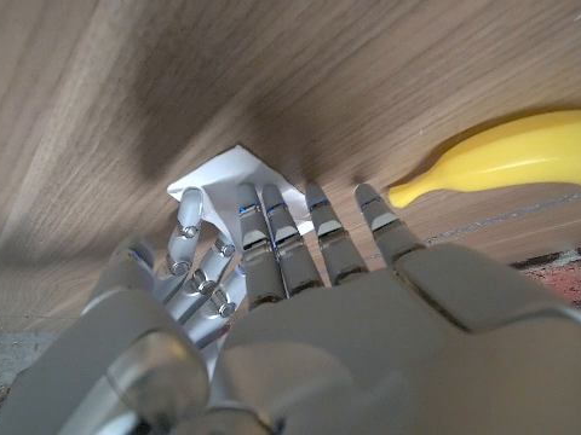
Q1. Depth comparison between the point at (495, 151) and the point at (189, 62): which is farther?
(A) the point at (189, 62)
(B) the point at (495, 151)
A1. B

Q2. depth of the point at (414, 67)
(A) 4.3 inches
(B) 7.2 inches
A2. A

Q3. Has the point at (224, 104) got more than 10 inches of space between it and the camera?
(A) Yes
(B) No
A3. B

Q4. What's the camera's distance to the point at (19, 96)?
(A) 2.0 inches
(B) 3.6 inches
(C) 1.1 inches
A4. B

Q5. Can you tell how far the point at (197, 216) is from the camera?
(A) 2.8 inches
(B) 1.4 inches
(C) 5.7 inches
(D) 11.4 inches
A5. C

Q6. How far does the camera sit from the point at (384, 173)?
(A) 4.1 inches
(B) 6.4 inches
A6. B

